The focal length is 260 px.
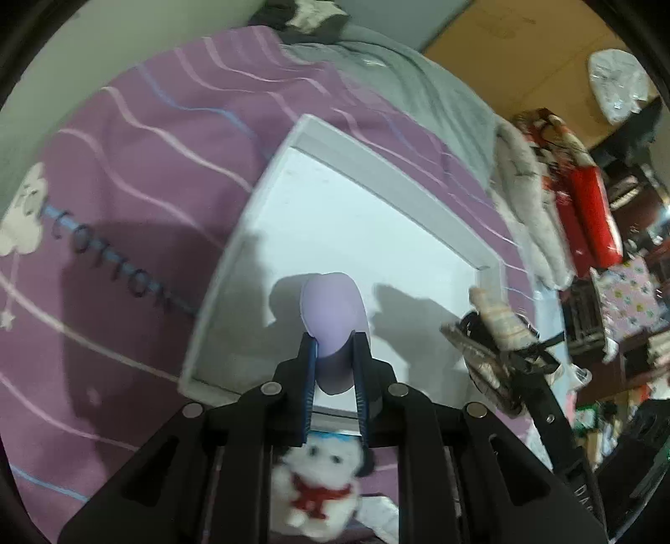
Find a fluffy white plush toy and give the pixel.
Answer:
[318, 485]

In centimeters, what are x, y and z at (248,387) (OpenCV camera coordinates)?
(-4.7, 6.2, 13.0)

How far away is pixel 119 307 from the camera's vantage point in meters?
0.09

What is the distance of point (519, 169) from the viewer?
20.20 inches

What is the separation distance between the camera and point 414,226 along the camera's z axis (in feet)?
0.78

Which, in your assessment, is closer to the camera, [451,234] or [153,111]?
[153,111]

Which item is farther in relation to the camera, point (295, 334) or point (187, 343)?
point (295, 334)

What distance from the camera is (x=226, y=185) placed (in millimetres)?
141

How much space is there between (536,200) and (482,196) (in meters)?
0.33

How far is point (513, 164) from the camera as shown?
0.54 meters

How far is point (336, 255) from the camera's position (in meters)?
0.19

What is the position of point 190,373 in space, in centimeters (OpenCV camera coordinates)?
(-6.3, 4.3, 9.7)

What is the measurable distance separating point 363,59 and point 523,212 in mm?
547

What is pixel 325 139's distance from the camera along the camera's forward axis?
17.5 cm

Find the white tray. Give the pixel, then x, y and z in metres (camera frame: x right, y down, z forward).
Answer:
(402,188), at (0.059, -0.075, 0.205)

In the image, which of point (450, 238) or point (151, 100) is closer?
point (151, 100)

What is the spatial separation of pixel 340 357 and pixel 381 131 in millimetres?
235

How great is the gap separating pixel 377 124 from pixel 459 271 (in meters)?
0.18

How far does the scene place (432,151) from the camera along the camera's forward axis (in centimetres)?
29.3
